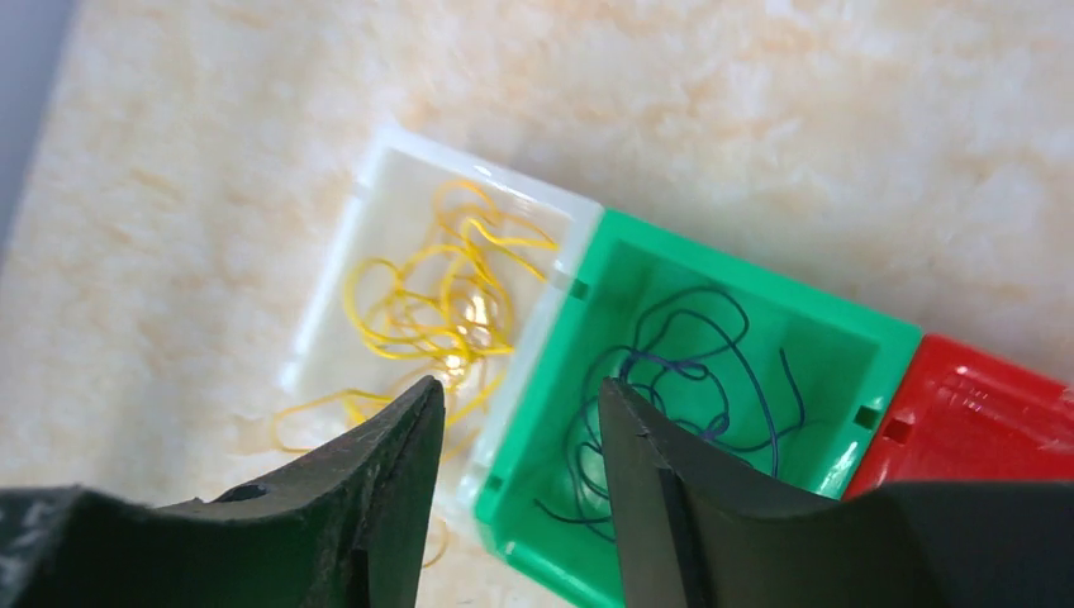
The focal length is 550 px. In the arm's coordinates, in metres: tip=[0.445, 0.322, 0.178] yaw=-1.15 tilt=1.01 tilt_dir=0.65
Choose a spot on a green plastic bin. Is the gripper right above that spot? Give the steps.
Green plastic bin: at (847, 347)
Going straight down, the gripper lands at: (625, 374)
Error right in the image ≈ 0.095 m
Error up in the image ≈ 0.011 m
Image right, in the arm's axes = (cos(yaw), sin(yaw)) = (cos(-1.15), sin(-1.15)) = (0.408, -0.913)
Image up, in the arm's axes = (-sin(yaw), cos(yaw)) = (0.913, 0.408)
Move = error right × image right + error up × image up = 0.095 × (0.408, -0.913) + 0.011 × (0.913, 0.408) = (0.049, -0.082) m
New position = tip + move = (0.445, 0.322) + (0.049, -0.082) = (0.494, 0.240) m
Distance to move = √(0.049² + (-0.082)²) = 0.096 m
Lined up (within 0.02 m)? 0.096 ≥ 0.02, so no
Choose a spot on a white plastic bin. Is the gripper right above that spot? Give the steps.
White plastic bin: at (412, 164)
Going straight down, the gripper lands at: (625, 374)
Error right in the image ≈ -0.087 m
Error up in the image ≈ 0.099 m
Image right, in the arm's axes = (cos(yaw), sin(yaw)) = (cos(-1.15), sin(-1.15)) = (0.408, -0.913)
Image up, in the arm's axes = (-sin(yaw), cos(yaw)) = (0.913, 0.408)
Move = error right × image right + error up × image up = -0.087 × (0.408, -0.913) + 0.099 × (0.913, 0.408) = (0.055, 0.120) m
New position = tip + move = (0.445, 0.322) + (0.055, 0.120) = (0.500, 0.442) m
Distance to move = √(0.055² + 0.120²) = 0.132 m
Lined up (within 0.02 m)? 0.132 ≥ 0.02, so no
